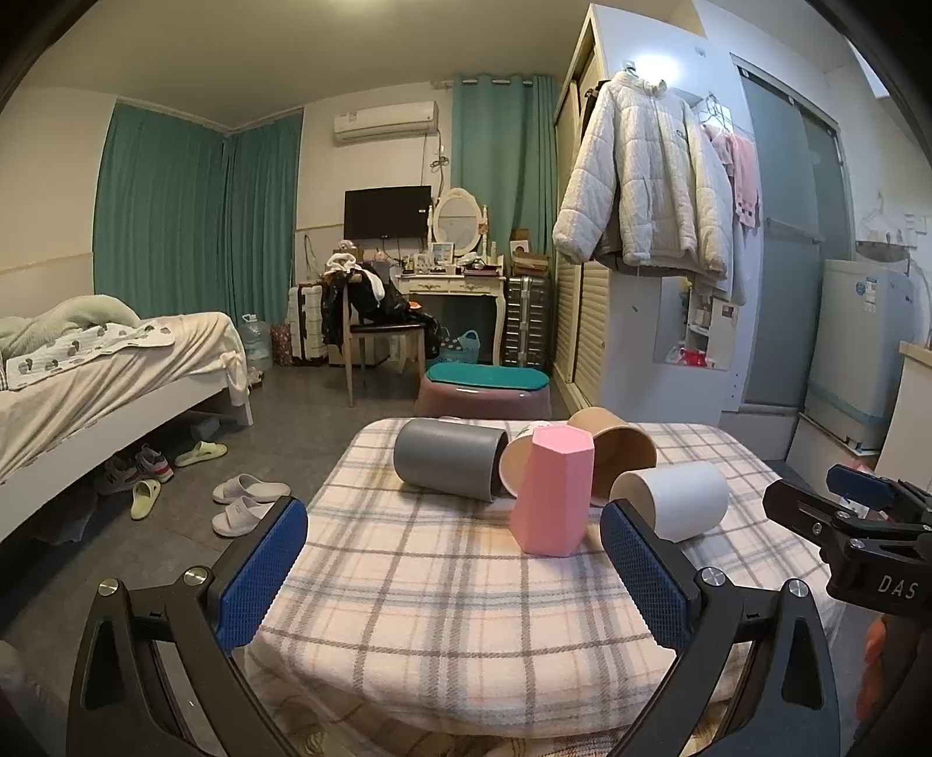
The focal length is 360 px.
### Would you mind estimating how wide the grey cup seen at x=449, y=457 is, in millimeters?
70 mm

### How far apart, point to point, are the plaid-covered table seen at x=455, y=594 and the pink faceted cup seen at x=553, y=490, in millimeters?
106 mm

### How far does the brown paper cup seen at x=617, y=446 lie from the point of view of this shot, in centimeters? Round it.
37 cm

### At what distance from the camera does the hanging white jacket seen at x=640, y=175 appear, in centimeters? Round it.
84 cm

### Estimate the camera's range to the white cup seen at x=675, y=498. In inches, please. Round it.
9 in

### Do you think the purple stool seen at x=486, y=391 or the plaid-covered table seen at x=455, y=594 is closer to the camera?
The plaid-covered table

